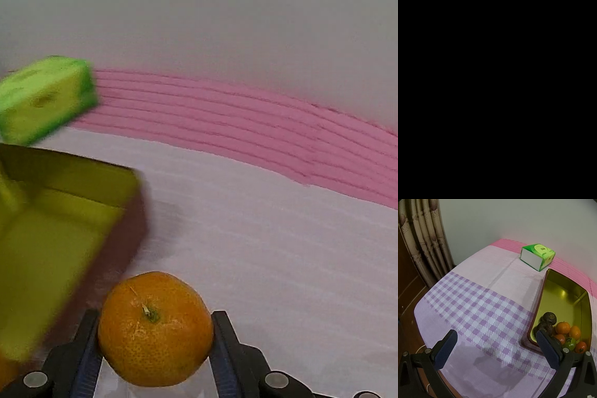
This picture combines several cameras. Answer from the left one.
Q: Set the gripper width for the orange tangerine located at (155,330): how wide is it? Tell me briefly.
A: Approximately 1.5 in.
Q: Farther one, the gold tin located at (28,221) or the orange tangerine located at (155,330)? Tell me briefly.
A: Probably the gold tin.
